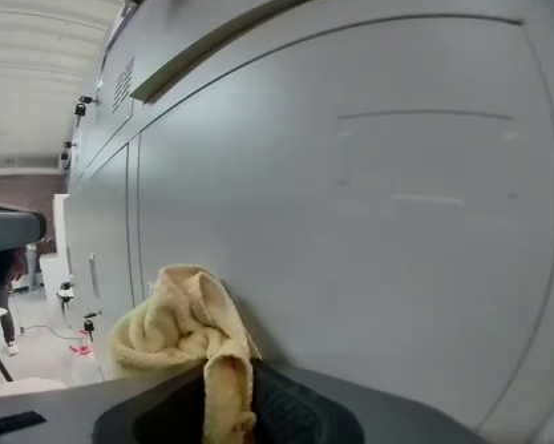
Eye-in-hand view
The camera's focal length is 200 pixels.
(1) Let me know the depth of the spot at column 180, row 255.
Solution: 13.0 cm from the camera.
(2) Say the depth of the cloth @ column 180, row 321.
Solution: The camera is 9.0 cm from the cloth @ column 180, row 321.
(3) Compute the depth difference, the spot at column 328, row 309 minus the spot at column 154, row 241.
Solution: Around -6.9 cm, I think.
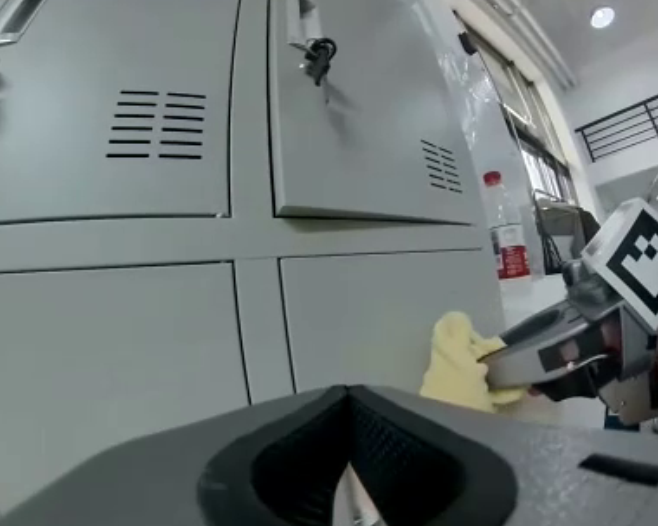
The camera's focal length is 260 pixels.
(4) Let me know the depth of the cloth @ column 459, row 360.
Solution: 16.7 cm from the camera.
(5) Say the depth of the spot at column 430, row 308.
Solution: The camera is 24.6 cm from the spot at column 430, row 308.
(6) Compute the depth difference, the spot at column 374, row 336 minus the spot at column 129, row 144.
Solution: Around 6.4 cm, I think.
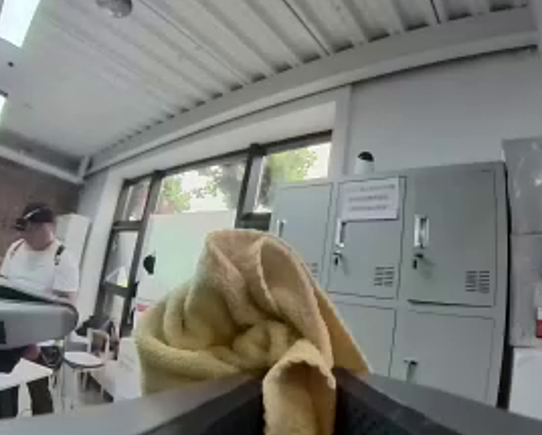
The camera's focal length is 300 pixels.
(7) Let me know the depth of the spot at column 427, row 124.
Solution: 144.3 cm from the camera.
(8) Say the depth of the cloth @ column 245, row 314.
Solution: The camera is 10.8 cm from the cloth @ column 245, row 314.
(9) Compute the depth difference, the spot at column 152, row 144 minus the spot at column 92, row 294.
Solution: Around -63.1 cm, I think.
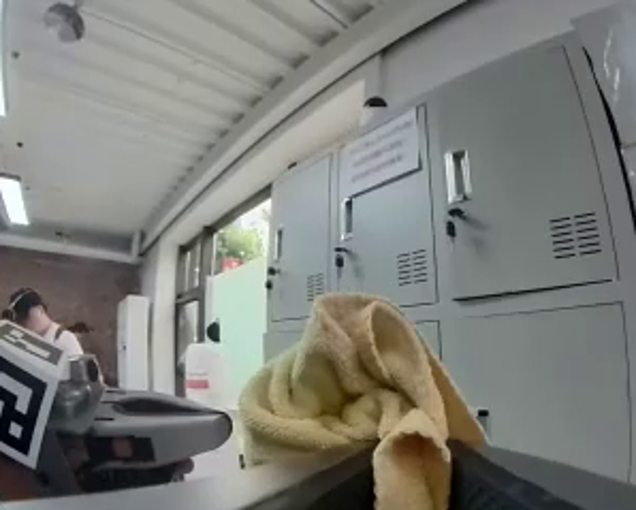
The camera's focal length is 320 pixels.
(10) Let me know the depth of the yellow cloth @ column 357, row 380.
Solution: 10.5 cm from the camera.
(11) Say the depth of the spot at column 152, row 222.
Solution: The camera is 440.5 cm from the spot at column 152, row 222.
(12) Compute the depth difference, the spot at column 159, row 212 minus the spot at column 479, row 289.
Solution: Around 366.9 cm, I think.
